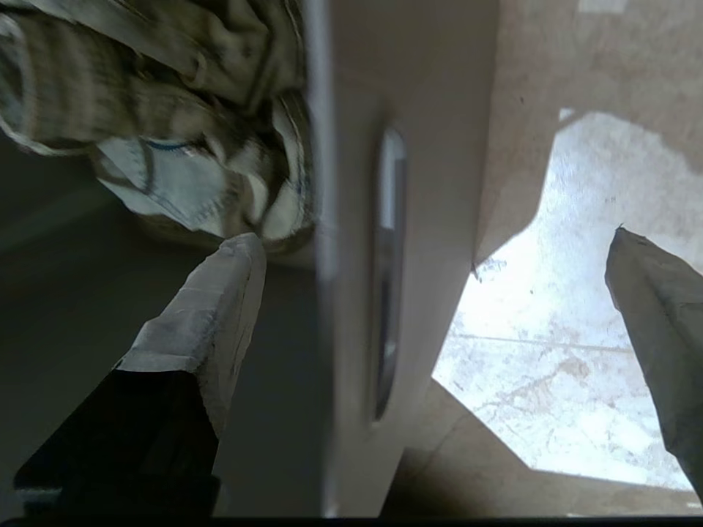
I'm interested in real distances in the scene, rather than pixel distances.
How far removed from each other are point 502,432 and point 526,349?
0.094m

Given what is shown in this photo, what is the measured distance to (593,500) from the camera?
1.374 ft

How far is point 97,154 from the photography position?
419mm

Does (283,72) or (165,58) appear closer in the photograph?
(165,58)

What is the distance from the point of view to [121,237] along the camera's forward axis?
46.5 cm

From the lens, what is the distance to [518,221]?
35.9cm

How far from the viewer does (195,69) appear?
0.299 meters

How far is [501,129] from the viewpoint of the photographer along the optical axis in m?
0.341

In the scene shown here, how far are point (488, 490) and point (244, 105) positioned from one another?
1.377 feet

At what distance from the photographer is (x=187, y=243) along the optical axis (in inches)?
18.78

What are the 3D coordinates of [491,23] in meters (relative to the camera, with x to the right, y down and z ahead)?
(0.090, -0.154, 0.295)

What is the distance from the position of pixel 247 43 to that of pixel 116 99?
0.091 meters

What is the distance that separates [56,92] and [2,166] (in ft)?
0.551

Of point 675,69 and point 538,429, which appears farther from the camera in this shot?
point 538,429

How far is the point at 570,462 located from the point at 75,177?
0.512 meters

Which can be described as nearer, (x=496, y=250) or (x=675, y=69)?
(x=675, y=69)

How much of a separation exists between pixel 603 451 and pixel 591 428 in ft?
0.087

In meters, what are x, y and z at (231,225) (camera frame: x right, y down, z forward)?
(-0.096, -0.031, 0.398)

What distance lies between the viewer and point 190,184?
0.404m

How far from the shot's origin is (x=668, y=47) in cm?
28.3

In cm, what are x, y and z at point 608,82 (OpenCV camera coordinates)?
(17.5, -12.3, 30.3)
